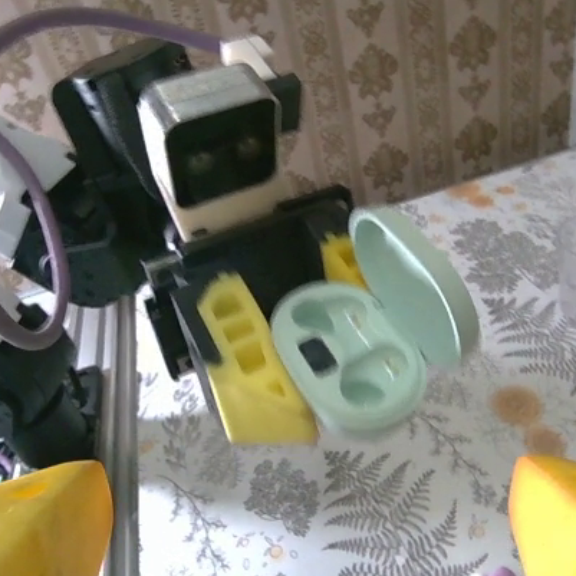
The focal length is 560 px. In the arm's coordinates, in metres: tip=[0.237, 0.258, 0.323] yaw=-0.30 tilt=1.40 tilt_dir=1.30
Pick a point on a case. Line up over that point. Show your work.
Case: pixel (351, 356)
Going straight down, the gripper lands: below the image
Error right in the image ≈ 0.007 m
Error up in the image ≈ 0.073 m
Image right, in the arm's axes = (cos(yaw), sin(yaw)) = (cos(-0.30), sin(-0.30)) = (0.955, -0.296)
Image up, in the arm's axes = (-sin(yaw), cos(yaw)) = (0.296, 0.955)
Move = error right × image right + error up × image up = 0.007 × (0.955, -0.296) + 0.073 × (0.296, 0.955) = (0.028, 0.068) m
Target = tip + move = (0.237, 0.258) + (0.028, 0.068) = (0.265, 0.326) m
Length of the move = √(0.028² + 0.068²) = 0.074 m
Lined up before moving (within 0.02 m)? 0.074 ≥ 0.02, so no
